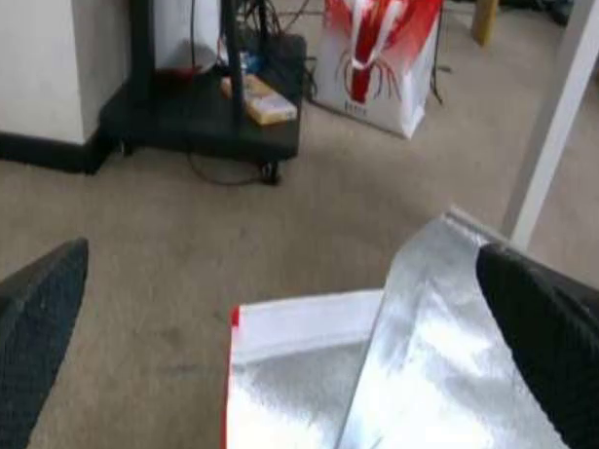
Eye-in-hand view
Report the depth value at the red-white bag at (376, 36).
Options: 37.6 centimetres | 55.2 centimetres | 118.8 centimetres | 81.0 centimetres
118.8 centimetres
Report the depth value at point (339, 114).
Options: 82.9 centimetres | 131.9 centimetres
131.9 centimetres
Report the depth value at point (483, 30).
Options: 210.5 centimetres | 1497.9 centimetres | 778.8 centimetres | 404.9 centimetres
210.5 centimetres
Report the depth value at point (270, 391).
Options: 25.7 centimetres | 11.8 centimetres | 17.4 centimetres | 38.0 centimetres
25.7 centimetres
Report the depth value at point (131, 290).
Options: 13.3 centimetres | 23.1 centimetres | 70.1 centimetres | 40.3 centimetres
70.1 centimetres
